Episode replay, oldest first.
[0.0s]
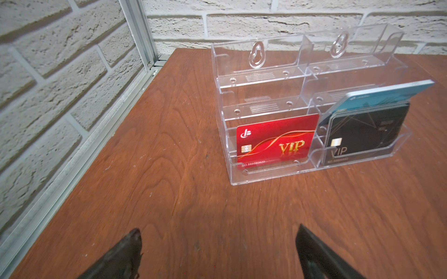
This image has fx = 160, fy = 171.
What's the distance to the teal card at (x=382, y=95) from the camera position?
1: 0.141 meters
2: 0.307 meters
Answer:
1
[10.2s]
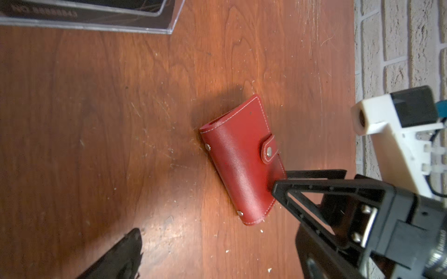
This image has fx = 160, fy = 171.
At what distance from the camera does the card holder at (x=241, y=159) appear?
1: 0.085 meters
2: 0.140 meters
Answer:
2
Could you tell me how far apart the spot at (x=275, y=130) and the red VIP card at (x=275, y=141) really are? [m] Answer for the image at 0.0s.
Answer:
0.012 meters
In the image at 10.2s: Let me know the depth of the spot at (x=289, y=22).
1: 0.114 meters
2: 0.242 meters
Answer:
2
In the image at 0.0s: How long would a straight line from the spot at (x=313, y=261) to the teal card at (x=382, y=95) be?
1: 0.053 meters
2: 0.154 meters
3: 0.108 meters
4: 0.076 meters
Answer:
2
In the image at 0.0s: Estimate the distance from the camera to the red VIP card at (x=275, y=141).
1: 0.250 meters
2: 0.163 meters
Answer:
2
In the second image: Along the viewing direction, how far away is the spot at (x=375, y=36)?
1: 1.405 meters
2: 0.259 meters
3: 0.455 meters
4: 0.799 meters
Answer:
3
